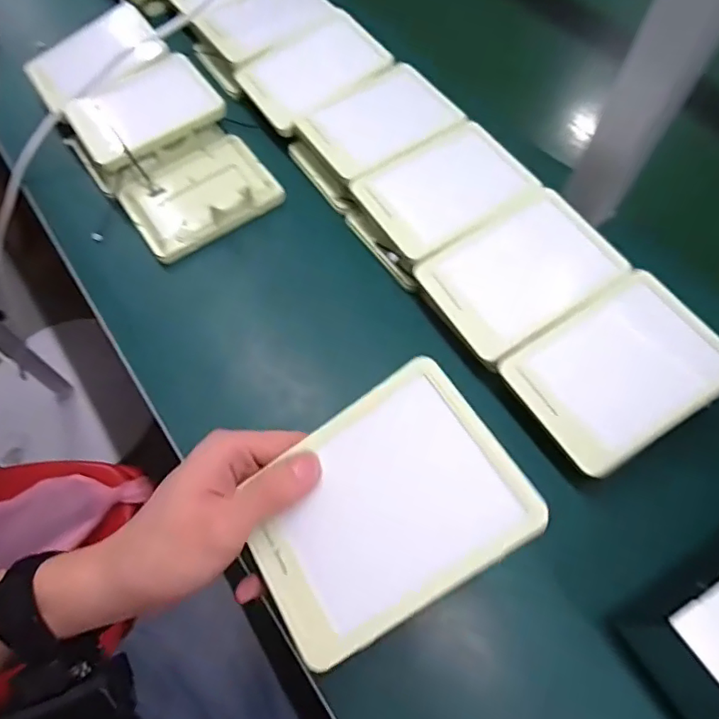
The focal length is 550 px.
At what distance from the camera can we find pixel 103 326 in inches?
18.11

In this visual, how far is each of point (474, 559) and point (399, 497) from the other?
6.4 centimetres

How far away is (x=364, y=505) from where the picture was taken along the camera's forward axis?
31.4 centimetres

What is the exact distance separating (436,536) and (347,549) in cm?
4.9

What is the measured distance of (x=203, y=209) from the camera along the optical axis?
48.8cm

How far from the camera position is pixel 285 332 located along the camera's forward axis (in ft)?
1.635

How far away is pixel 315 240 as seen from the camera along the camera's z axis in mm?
505

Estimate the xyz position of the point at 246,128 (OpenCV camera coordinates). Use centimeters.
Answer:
(-11.7, -23.8, 55.5)

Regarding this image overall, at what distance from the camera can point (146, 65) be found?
531mm

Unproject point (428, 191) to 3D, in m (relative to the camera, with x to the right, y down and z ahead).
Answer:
(0.090, -0.223, 0.737)

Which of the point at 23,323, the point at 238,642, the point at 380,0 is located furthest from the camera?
the point at 23,323

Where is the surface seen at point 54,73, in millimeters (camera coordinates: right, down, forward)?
(-314, -295, 538)

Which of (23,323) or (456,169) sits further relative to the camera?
(23,323)

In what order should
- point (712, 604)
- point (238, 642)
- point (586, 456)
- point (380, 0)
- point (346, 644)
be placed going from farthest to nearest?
point (380, 0), point (238, 642), point (586, 456), point (712, 604), point (346, 644)

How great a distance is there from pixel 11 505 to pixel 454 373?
54.7 cm

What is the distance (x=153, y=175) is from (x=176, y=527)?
0.371m

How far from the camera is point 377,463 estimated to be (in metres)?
0.318

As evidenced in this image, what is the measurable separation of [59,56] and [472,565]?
2.057 feet

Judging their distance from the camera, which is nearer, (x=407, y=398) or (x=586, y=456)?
(x=407, y=398)

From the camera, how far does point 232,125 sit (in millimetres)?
557

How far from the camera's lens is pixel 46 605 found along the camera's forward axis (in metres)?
0.277

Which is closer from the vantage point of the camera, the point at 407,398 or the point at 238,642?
the point at 407,398

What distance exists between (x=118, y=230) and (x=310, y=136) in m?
0.201
